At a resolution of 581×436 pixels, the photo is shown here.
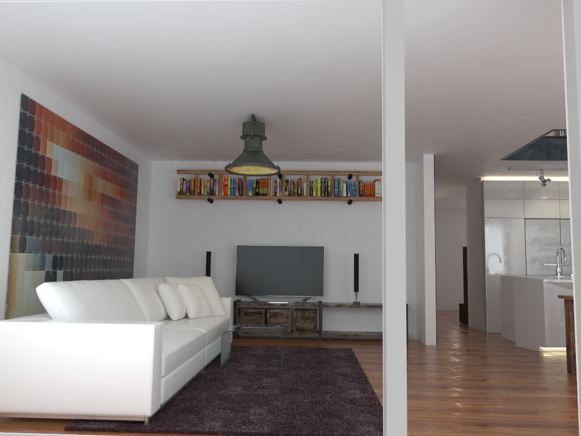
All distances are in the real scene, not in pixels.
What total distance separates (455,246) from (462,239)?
244 mm

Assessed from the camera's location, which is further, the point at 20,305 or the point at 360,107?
the point at 360,107

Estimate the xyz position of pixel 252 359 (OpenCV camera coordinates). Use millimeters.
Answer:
(-391, 1441, 5143)

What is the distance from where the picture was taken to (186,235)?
7307 mm

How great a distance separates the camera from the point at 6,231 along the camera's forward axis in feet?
12.8

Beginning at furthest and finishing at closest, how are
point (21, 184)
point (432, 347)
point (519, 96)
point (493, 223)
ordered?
point (493, 223)
point (432, 347)
point (519, 96)
point (21, 184)

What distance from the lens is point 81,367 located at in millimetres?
2964

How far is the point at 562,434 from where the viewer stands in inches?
117

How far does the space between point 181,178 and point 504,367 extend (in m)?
4.77

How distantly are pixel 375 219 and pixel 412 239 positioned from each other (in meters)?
0.59

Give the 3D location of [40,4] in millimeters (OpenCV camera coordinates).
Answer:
(-1517, -1290, 3046)

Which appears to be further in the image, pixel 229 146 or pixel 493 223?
pixel 493 223

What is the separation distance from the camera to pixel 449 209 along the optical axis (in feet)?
41.6

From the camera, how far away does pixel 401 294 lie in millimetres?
2206

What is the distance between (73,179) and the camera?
4962 mm

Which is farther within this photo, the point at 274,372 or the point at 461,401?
the point at 274,372

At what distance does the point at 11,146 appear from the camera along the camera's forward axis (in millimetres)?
3948

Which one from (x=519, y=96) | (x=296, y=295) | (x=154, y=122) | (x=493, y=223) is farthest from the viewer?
(x=493, y=223)

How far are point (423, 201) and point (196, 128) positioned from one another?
3.13 meters

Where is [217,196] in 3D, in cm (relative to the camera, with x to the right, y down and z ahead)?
(-104, -30, 720)

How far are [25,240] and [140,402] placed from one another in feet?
6.55

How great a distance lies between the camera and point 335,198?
23.4 ft

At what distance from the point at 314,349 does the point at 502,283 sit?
297 centimetres
